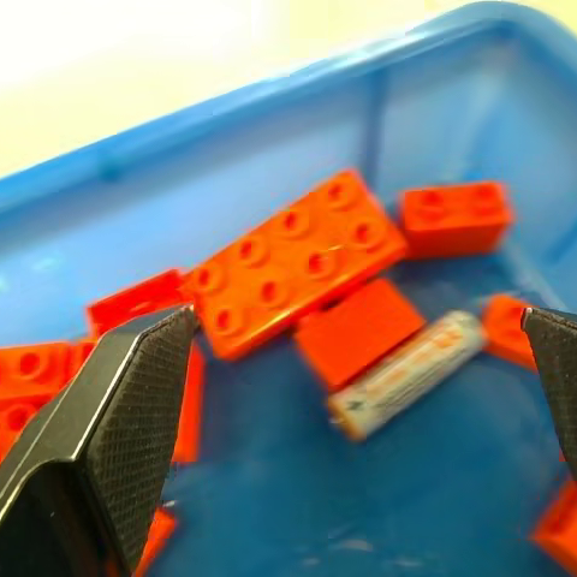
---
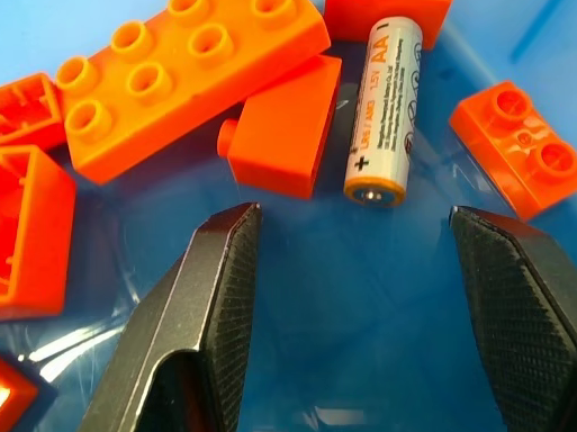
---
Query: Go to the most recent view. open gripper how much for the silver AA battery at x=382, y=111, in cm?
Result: Edge to edge, the silver AA battery at x=382, y=111 spans 1.4 cm.
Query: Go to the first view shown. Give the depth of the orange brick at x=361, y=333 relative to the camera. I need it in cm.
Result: Seen from the camera, the orange brick at x=361, y=333 lies at a depth of 14.0 cm.
